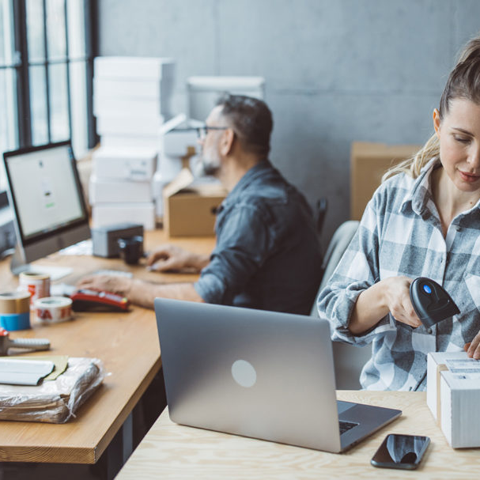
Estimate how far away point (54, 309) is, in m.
2.555
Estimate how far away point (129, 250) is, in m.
3.356
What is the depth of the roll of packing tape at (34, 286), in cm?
268.6
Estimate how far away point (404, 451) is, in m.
1.469
